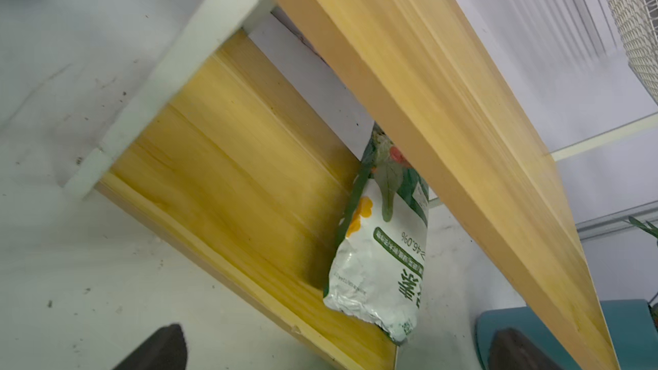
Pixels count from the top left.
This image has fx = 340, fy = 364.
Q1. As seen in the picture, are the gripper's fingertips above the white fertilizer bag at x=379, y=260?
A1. no

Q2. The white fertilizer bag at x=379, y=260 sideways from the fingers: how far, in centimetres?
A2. 3.2 centimetres to the right

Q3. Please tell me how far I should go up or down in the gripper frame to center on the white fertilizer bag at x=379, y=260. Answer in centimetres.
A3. 13.2 centimetres down

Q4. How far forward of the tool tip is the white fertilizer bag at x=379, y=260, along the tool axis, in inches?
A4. 6.8 inches

